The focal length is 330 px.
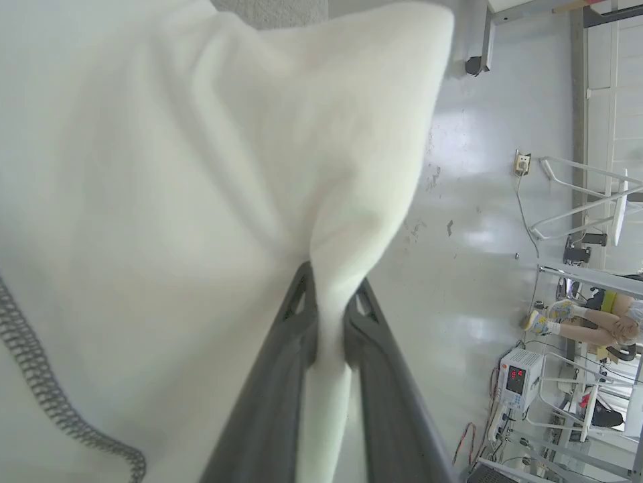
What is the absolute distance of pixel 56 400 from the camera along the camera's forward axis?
131mm

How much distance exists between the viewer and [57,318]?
128 mm

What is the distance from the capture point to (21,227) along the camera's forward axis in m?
0.12

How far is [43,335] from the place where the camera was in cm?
12.6

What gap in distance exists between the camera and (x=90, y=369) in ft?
0.45

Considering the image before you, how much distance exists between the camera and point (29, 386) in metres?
0.12

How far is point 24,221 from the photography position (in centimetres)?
11.7

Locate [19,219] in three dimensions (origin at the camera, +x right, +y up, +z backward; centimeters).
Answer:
(-11.1, 0.8, -11.6)

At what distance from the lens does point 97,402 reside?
0.14 meters

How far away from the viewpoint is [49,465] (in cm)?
13.1

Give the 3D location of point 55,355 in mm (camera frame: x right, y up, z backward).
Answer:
(-108, -47, -129)
